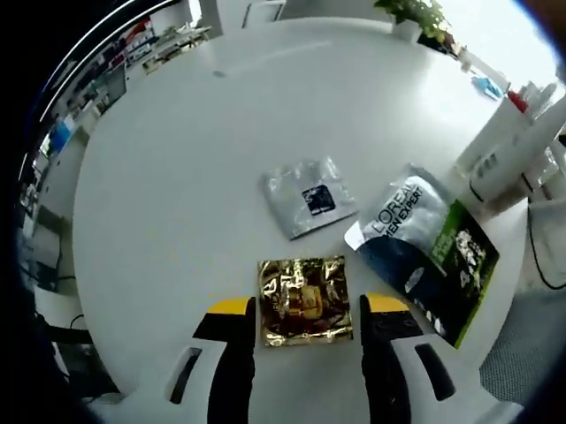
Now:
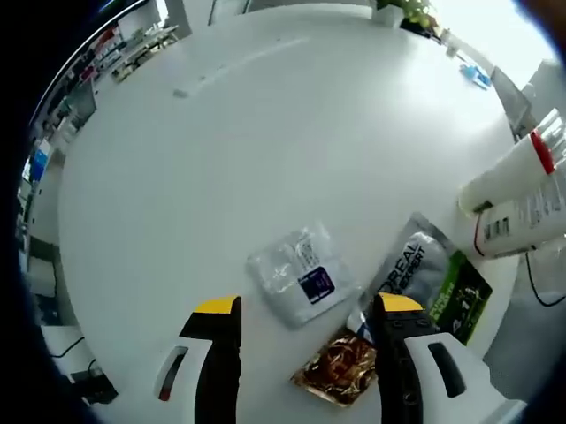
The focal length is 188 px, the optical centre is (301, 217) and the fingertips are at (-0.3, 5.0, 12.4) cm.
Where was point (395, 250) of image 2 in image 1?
[393, 186]
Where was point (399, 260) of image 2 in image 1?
[397, 194]
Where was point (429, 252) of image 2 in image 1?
[427, 194]
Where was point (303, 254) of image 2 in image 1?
[309, 174]
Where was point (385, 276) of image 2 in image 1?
[384, 205]
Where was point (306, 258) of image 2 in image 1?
[311, 177]
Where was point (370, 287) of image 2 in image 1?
[369, 211]
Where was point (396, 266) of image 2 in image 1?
[395, 198]
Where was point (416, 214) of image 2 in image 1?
[413, 163]
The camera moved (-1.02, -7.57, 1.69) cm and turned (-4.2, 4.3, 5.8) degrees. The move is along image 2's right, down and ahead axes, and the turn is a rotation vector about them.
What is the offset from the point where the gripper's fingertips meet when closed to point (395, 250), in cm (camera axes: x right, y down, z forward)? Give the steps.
In image 1: (393, 186)
Lens distortion: too large to triangulate
Depth ≈ 14.1 cm
Right of the camera ≈ 7.8 cm
Down from the camera ≈ 2.7 cm
From the fingertips = (right, down, depth) − fingertips = (7.8, 2.7, 14.1) − (-0.3, 5.0, 12.4) = (8.1, -2.3, 1.7) cm
If I closed now, would that point be between the fingertips? no
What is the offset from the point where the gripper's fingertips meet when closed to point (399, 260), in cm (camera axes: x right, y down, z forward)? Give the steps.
In image 1: (397, 194)
Lens distortion: too large to triangulate
Depth ≈ 13.7 cm
Right of the camera ≈ 8.0 cm
Down from the camera ≈ 3.5 cm
From the fingertips = (right, down, depth) − fingertips = (8.0, 3.5, 13.7) − (-0.3, 5.0, 12.4) = (8.3, -1.5, 1.3) cm
If I closed now, would that point be between the fingertips? no
